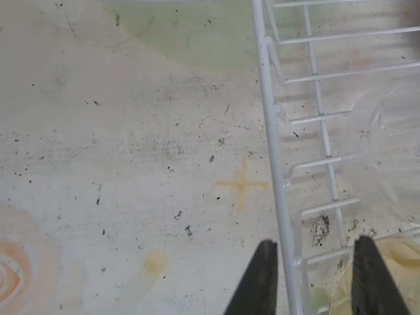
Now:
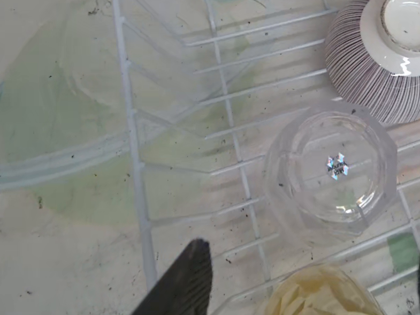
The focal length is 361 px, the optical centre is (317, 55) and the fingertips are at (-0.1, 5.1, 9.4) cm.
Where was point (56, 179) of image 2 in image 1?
[137, 2]
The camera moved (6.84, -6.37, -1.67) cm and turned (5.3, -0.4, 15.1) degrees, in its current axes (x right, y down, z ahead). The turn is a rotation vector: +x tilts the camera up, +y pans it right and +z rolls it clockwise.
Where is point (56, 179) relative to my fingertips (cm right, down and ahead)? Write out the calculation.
Same point in image 1: (137, 2)
Lens distortion: small, but non-square pixels can throw off triangulation
Depth ≈ 26.7 cm
Right of the camera ≈ -19.2 cm
Down from the camera ≈ 8.6 cm
From the fingertips = (right, down, depth) − fingertips = (-19.2, 8.6, 26.7) − (-0.1, 5.1, 9.4) = (-19.1, 3.5, 17.3) cm
Would closing now pinch that exact spot? no
